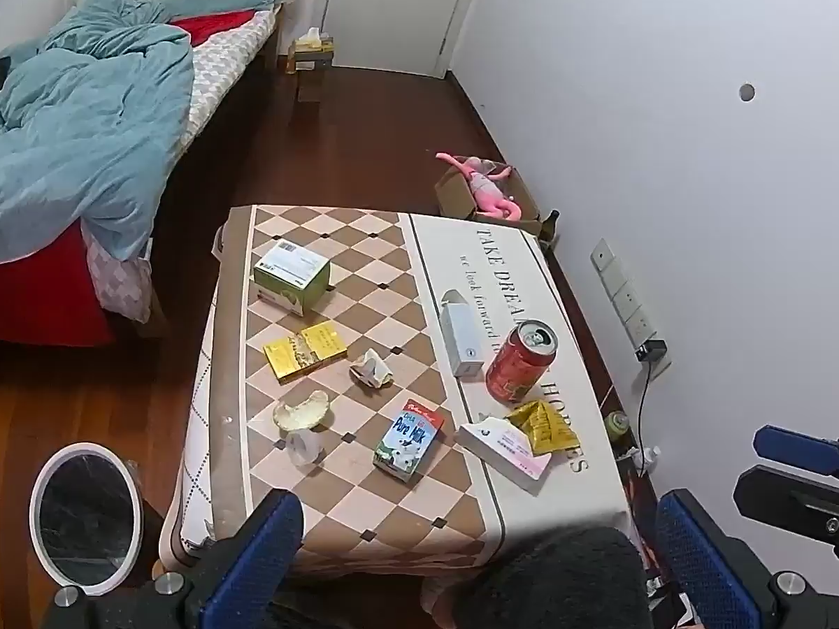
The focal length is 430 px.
Depth reading at the red can?
It's roughly 20.6 in from the lens.
How long is the red can from one end to the other?
Looks like 4.9 in.
Do you know how wide the red can is?
Somewhere near 2.4 in.
